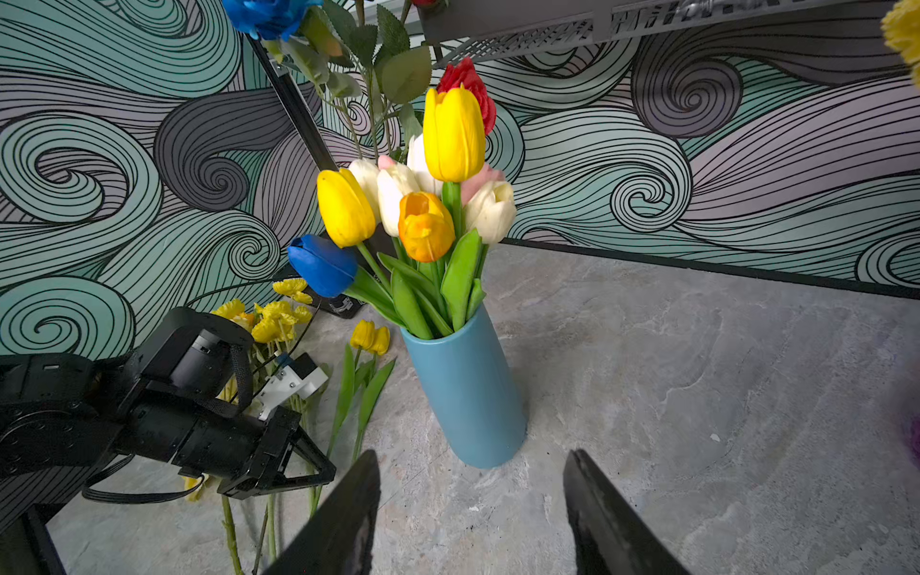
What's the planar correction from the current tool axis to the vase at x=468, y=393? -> 0.1 cm to the left and 12.5 cm down
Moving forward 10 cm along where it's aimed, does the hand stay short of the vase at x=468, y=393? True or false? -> true
